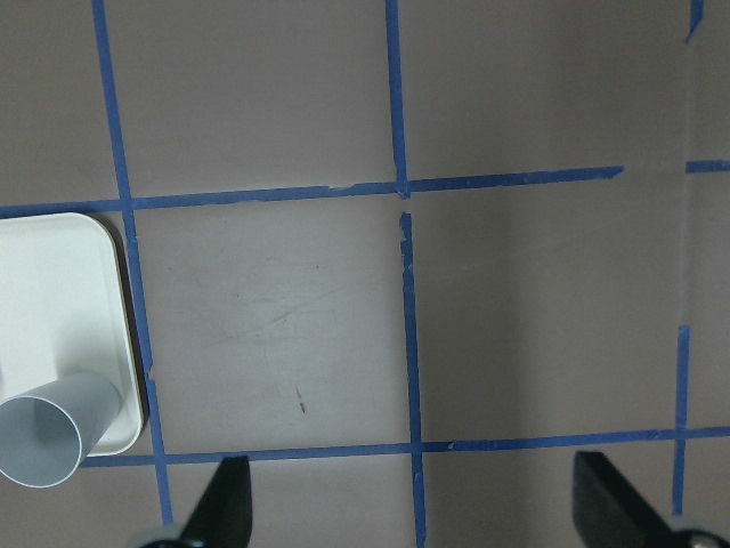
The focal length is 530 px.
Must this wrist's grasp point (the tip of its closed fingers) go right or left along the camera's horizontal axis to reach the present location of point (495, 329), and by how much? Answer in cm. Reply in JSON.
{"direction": "right", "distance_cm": 10.1}

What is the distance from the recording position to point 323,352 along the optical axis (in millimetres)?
478

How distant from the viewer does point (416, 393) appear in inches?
18.99

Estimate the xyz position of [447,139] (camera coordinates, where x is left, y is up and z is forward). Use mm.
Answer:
(-67, 114, 444)

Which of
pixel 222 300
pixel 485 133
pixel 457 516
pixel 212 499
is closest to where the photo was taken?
pixel 212 499

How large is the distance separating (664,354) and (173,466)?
18.19 inches

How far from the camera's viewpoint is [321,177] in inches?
17.78

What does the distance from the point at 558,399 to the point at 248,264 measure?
0.304 meters

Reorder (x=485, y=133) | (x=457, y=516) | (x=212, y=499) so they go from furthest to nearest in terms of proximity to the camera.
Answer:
(x=457, y=516), (x=485, y=133), (x=212, y=499)

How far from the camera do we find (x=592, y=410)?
1.580 ft

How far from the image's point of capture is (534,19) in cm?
42.7

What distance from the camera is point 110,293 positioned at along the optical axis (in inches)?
18.47

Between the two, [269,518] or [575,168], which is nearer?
[575,168]

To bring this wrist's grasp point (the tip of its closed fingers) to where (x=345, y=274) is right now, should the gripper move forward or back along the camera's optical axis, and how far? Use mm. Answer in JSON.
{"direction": "forward", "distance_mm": 305}

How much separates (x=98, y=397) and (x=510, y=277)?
369mm

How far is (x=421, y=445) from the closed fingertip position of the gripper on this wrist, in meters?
0.347

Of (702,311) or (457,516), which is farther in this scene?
(457,516)

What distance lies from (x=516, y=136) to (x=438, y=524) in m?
0.363

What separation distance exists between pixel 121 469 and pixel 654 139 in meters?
0.562

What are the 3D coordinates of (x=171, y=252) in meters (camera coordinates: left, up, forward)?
(0.173, 0.021, 0.466)

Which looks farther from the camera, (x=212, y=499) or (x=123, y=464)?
(x=123, y=464)

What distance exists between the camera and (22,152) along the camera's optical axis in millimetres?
454

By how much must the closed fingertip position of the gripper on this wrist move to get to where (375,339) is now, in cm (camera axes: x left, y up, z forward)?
(0.6, 0.1, 31.5)

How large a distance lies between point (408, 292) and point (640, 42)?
27.8 cm

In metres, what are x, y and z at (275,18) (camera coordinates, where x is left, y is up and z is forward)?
(0.076, 0.210, 0.431)

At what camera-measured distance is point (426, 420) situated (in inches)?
19.16

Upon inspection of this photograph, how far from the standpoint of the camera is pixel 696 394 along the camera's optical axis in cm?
47.7
